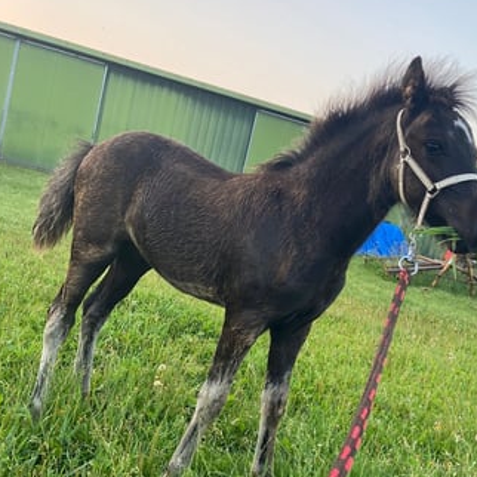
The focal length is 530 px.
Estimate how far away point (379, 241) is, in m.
3.85
